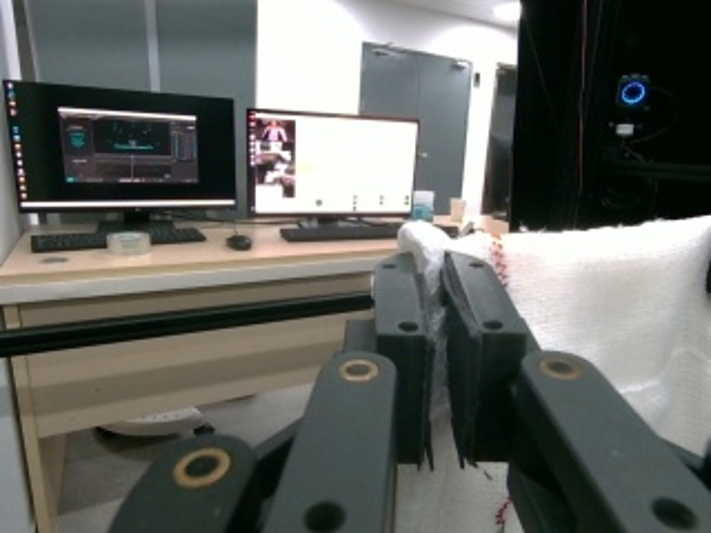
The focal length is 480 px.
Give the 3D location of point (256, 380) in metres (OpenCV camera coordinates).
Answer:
(-0.288, 0.335, 1.426)

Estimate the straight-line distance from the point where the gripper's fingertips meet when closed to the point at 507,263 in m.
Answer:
0.02

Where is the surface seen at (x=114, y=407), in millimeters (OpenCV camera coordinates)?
(-620, 364, 1267)

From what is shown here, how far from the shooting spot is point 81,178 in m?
1.45

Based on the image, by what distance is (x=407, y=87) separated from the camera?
4.68 m

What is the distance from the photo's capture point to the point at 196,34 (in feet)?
5.50

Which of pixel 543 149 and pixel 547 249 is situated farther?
pixel 543 149

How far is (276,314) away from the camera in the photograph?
1017 mm

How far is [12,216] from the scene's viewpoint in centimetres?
132.6

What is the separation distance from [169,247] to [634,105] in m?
1.31

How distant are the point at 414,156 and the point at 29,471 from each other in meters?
1.49

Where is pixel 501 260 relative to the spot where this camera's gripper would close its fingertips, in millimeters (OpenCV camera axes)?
(20, -9, 1)

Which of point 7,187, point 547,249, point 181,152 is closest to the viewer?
point 547,249

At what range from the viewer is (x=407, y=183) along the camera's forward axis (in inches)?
71.39

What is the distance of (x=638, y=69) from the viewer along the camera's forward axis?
1263mm

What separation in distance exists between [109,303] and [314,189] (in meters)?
0.77

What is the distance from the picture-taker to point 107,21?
5.139 feet

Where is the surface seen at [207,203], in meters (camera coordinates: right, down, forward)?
(-0.485, -0.209, 1.612)

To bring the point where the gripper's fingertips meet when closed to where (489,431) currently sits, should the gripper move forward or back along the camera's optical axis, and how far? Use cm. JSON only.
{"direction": "back", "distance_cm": 3.4}

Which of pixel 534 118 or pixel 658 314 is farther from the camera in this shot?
pixel 534 118

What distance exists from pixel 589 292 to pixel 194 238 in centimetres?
143.2

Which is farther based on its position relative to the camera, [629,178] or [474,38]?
[474,38]

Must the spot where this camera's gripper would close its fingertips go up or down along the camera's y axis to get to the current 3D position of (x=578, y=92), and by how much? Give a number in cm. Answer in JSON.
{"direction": "up", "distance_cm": 46.2}

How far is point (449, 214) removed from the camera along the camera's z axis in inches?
83.44

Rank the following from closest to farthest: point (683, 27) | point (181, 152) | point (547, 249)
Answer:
point (547, 249)
point (683, 27)
point (181, 152)

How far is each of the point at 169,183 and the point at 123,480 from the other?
94.2 centimetres

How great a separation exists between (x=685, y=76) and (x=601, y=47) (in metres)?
0.22
